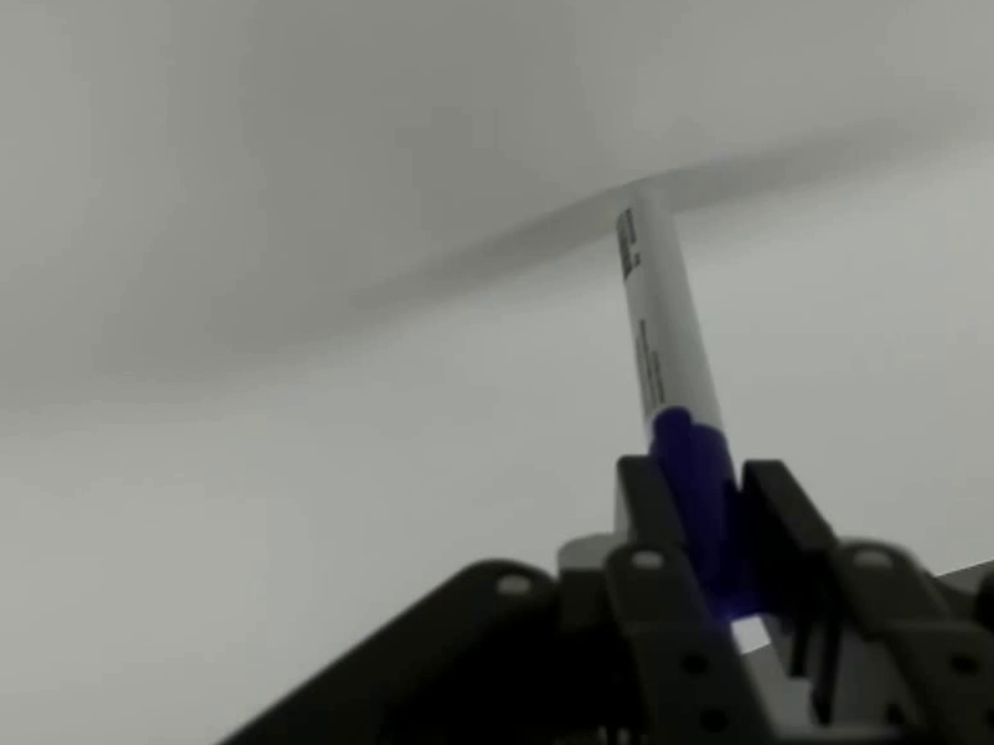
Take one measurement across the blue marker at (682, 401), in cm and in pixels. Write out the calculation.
True size: about 1.4 cm
Edges: (644, 410), (715, 394)
Size in the image = sqrt((715 - 644)^2 + (410 - 394)^2) = 73 px
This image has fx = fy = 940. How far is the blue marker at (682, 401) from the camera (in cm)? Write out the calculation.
Depth = focal length * true size / size in the image = 940 * 1.4 / 73 = 18.0 cm
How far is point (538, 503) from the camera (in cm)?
37.2
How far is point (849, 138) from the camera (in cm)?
24.5
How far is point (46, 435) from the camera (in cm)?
29.2
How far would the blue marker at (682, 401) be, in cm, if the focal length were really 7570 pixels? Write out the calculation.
Depth = focal length * true size / size in the image = 7570 * 1.4 / 73 = 145.2 cm
